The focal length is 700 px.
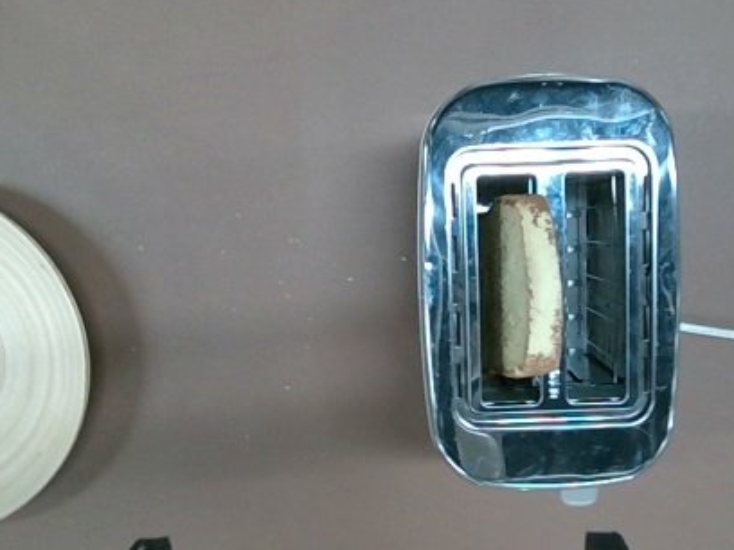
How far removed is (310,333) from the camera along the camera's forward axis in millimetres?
603

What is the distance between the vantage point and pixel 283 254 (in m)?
0.601

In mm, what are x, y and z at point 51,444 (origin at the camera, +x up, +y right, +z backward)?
(-142, -262, -597)

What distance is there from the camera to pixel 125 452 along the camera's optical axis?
63.1 centimetres

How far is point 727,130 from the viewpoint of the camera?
1.818 ft

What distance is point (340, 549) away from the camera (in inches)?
24.10

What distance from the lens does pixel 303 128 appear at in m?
0.592

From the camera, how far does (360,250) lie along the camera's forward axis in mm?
593

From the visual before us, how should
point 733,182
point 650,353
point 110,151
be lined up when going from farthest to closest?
point 110,151, point 733,182, point 650,353

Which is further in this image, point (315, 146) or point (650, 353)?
point (315, 146)

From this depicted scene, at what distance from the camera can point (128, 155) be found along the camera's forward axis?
2.008 feet

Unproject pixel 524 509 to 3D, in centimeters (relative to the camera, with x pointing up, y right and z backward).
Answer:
(-20.5, 13.7, -59.3)

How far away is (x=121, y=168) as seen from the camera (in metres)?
0.614

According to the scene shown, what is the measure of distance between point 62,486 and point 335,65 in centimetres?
44.3

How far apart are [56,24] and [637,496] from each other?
2.098 ft

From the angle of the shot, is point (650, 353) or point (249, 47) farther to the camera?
point (249, 47)

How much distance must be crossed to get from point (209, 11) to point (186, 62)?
0.150 ft

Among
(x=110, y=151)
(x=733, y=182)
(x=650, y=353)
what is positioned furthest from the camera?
(x=110, y=151)

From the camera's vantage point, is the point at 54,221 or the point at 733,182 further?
the point at 54,221

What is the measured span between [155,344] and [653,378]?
41.6 centimetres

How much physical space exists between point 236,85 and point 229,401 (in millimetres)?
270

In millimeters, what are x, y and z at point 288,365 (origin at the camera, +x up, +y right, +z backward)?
(-79, -67, -607)

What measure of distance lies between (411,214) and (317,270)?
9.2cm
